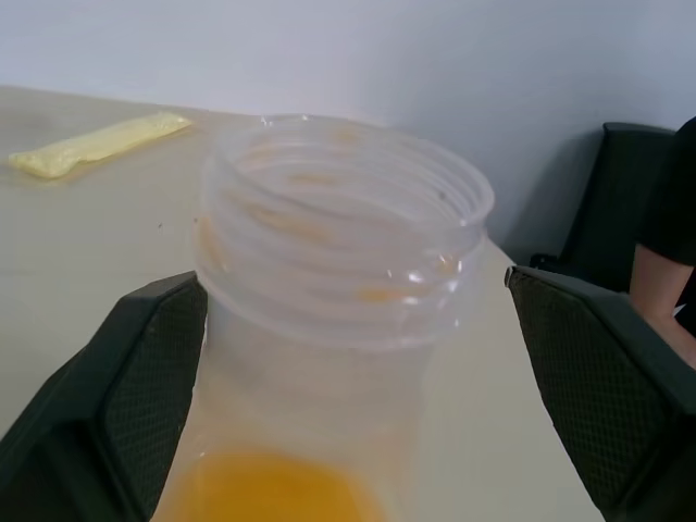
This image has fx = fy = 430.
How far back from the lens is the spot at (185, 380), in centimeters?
~8.2 cm
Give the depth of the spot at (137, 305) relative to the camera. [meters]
~0.073 m
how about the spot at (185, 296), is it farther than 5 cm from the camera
yes
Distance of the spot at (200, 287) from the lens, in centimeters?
~9.5 cm
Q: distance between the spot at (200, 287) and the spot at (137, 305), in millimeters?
~22 mm
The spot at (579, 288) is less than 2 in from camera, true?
no
